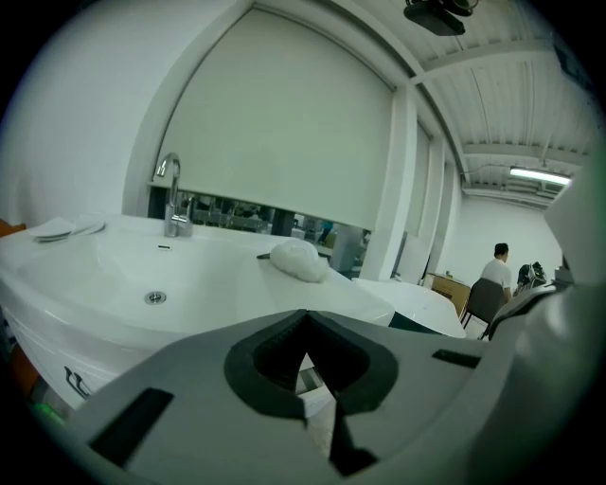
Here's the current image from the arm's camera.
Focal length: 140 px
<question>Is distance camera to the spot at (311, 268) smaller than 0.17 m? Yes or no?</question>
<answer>no</answer>
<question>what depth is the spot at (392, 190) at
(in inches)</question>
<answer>41.4 in</answer>
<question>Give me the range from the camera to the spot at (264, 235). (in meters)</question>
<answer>0.588 m</answer>
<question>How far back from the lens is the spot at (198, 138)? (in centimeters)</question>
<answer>49.6 cm</answer>
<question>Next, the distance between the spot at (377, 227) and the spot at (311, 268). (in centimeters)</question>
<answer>102.0 cm</answer>
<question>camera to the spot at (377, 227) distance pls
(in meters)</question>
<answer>1.153 m</answer>
